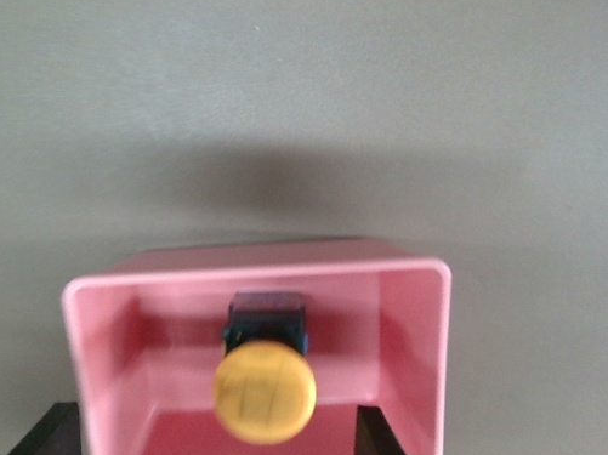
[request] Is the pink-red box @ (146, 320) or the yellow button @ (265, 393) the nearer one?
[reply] The yellow button
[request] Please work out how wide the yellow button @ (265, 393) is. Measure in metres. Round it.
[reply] 0.04 m
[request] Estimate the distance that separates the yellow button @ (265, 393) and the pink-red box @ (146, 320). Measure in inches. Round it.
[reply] 4 in
